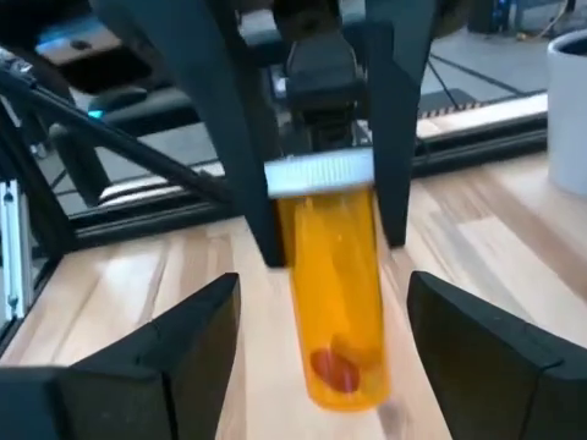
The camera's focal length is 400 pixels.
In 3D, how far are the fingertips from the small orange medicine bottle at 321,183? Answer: It measures 1.2 inches.
